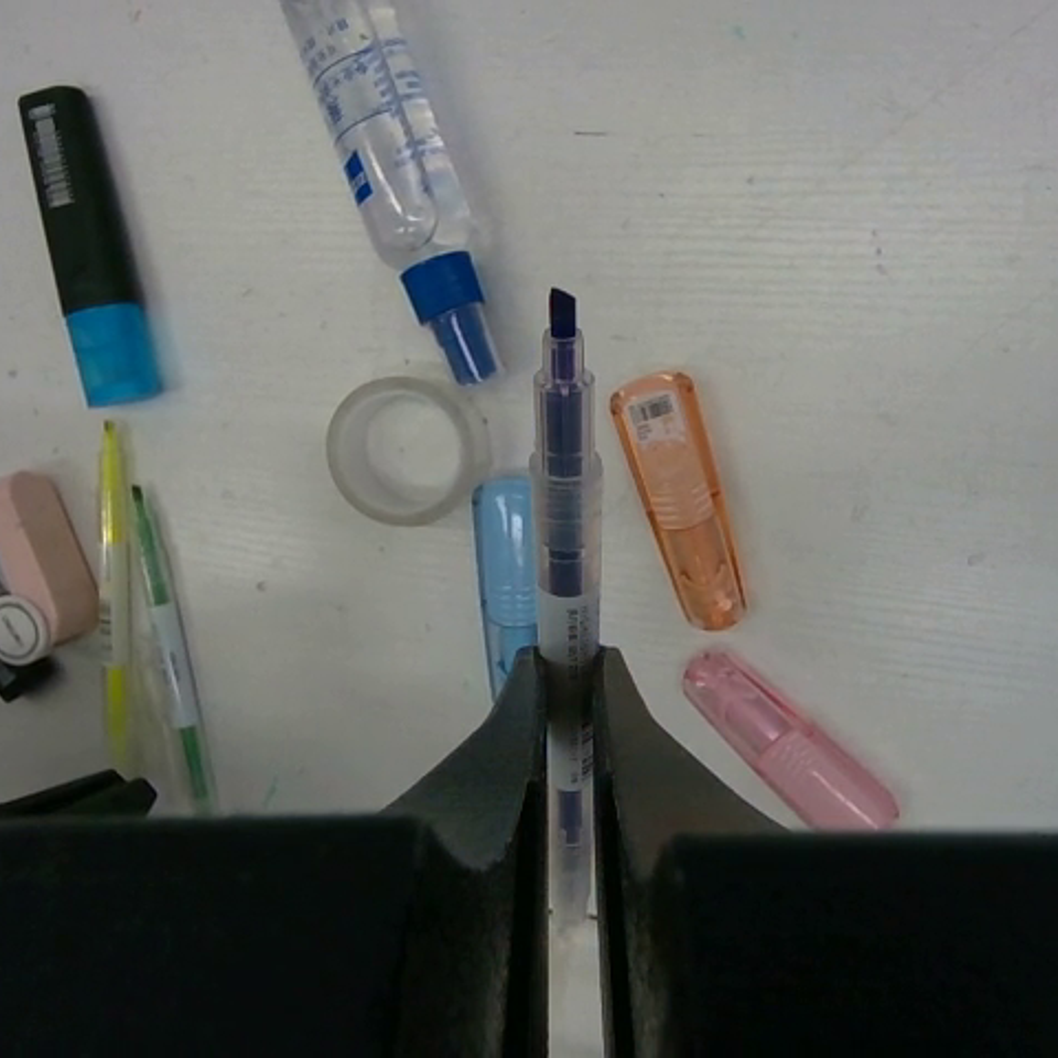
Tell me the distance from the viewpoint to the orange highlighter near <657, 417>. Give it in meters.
0.270 m

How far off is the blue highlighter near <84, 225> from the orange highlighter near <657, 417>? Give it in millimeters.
204 mm

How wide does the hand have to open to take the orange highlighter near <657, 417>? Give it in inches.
1.0 in

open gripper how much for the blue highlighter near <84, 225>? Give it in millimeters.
26 mm

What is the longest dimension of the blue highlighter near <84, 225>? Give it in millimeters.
105 mm

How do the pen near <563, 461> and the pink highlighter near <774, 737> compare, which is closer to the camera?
The pen

